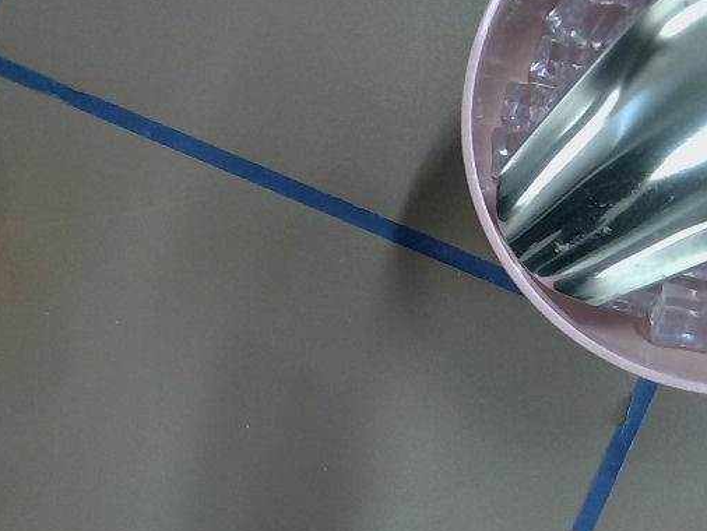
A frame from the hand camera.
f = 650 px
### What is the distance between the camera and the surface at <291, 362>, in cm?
around 34.2 centimeters

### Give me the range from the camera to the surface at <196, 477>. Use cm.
around 34.5 centimeters

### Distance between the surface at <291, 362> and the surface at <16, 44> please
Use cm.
around 23.1 centimeters

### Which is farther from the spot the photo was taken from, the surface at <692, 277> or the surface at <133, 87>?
the surface at <133, 87>

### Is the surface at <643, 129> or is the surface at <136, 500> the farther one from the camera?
the surface at <136, 500>

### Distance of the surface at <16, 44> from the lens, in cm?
around 35.7 centimeters

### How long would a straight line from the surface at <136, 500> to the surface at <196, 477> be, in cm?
around 3.6 centimeters

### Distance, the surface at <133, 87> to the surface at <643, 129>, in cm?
around 25.5 centimeters

